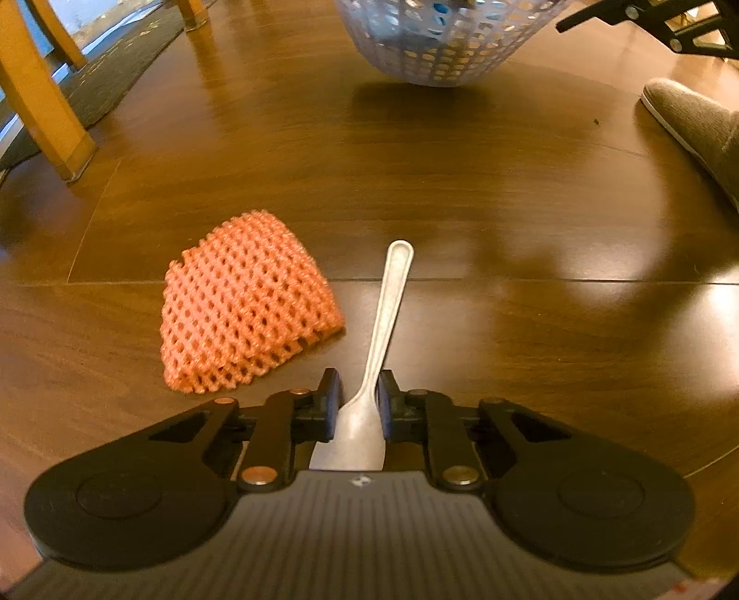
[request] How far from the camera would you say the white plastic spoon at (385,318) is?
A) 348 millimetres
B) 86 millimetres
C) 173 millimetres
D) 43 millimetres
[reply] C
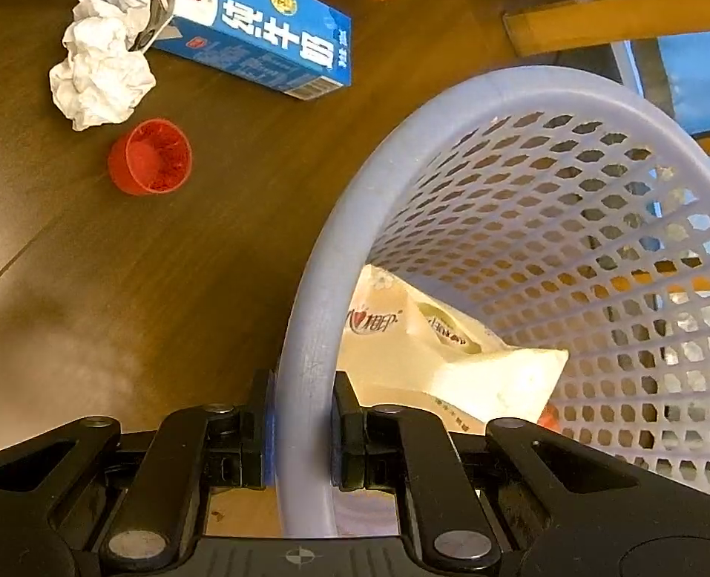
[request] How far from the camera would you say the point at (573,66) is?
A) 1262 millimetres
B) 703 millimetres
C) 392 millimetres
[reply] B
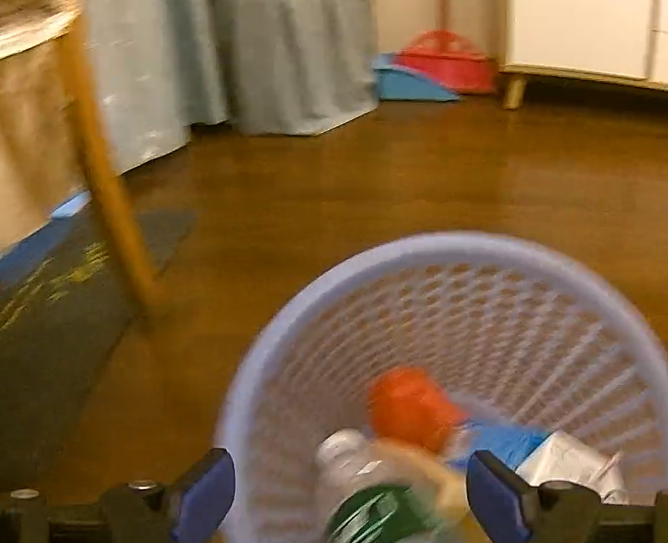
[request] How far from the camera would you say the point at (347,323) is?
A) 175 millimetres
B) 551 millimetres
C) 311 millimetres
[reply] C
